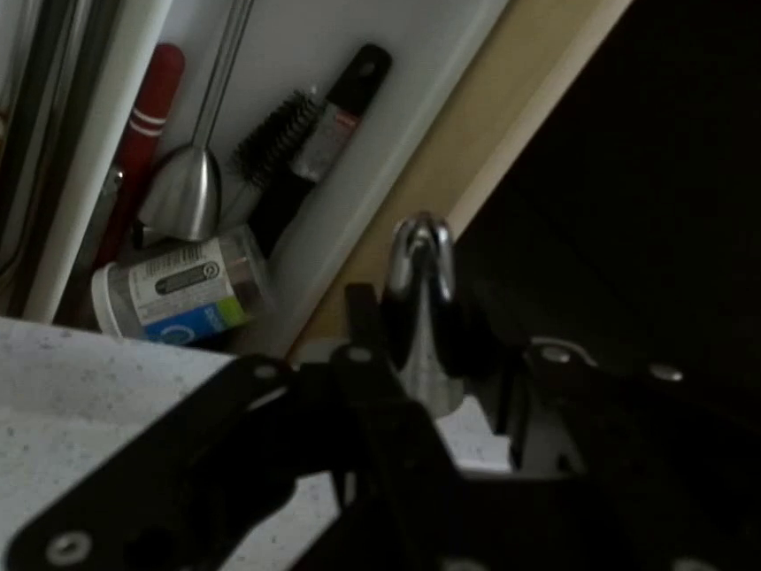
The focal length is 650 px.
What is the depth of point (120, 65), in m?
0.260
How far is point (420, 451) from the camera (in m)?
0.092
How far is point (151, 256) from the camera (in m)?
0.309
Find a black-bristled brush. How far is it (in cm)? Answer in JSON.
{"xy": [263, 156], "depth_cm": 30.2}
